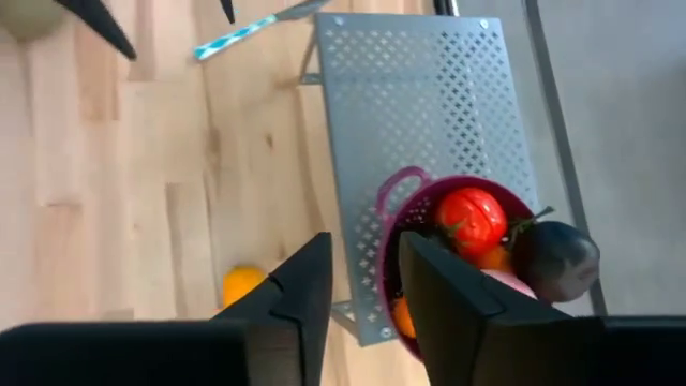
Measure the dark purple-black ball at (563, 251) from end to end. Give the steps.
True size ≈ 5.1 cm
Edge pixels: (529, 286), (582, 233)
Size in the image = √((582 − 529)² + (286 − 233)²) = 75 px
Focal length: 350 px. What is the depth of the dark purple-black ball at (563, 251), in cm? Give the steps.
Distance from the camera = focal length × true size / size in the image = 350 × 5.1 / 75 = 23.8 cm
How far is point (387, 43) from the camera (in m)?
0.357
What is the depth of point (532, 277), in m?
0.244
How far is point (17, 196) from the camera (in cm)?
37.3
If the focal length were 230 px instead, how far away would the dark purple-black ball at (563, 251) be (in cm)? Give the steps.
Distance from the camera = focal length × true size / size in the image = 230 × 5.1 / 75 = 15.6 cm
